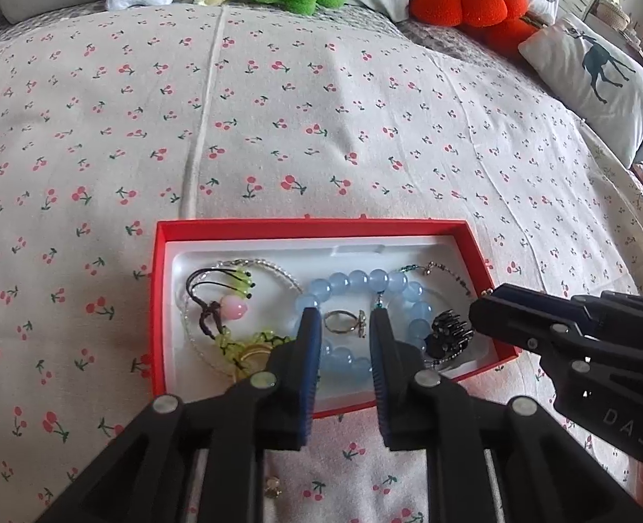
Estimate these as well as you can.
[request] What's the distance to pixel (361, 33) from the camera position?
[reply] 337 mm
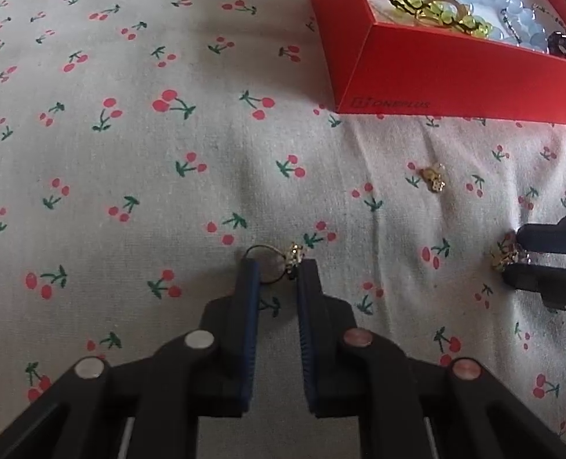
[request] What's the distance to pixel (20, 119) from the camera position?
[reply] 130 mm
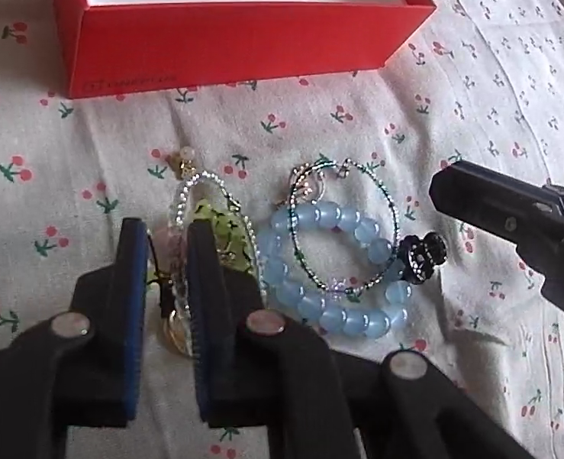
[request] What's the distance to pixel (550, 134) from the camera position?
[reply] 323 mm
